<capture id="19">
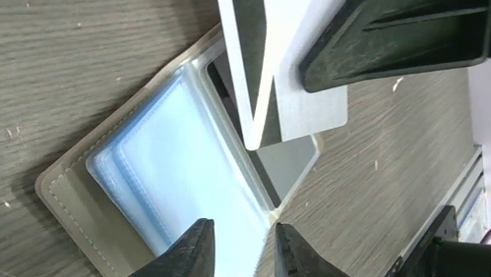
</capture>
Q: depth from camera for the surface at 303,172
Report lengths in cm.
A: Approximately 25.2 centimeters.
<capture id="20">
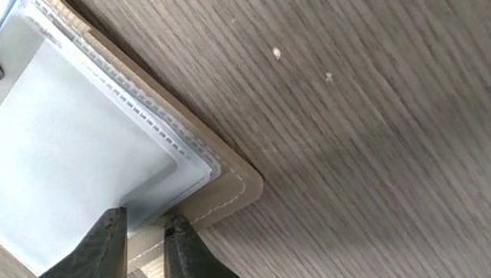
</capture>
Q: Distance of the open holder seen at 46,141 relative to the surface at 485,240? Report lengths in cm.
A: Somewhere around 10.9 centimeters.
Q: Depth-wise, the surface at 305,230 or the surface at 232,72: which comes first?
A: It's the surface at 232,72.
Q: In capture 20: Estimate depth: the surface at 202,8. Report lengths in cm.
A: Roughly 10.9 centimeters from the viewpoint.
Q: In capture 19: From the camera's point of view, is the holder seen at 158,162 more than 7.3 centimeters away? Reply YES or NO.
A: YES.
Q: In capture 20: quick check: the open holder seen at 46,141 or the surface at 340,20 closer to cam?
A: The surface at 340,20 is nearer.
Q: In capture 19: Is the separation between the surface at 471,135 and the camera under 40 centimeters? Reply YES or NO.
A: NO.
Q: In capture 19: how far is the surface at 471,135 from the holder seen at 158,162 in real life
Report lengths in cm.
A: 59.1 centimeters or so.
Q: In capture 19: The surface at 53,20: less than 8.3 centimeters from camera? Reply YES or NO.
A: NO.
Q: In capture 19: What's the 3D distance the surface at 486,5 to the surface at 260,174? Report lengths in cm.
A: My estimate is 12.2 centimeters.
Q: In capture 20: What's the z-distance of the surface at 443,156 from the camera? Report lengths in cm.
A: I'd say 11.6 centimeters.
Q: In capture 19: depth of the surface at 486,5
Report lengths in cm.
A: 17.3 centimeters, roughly.
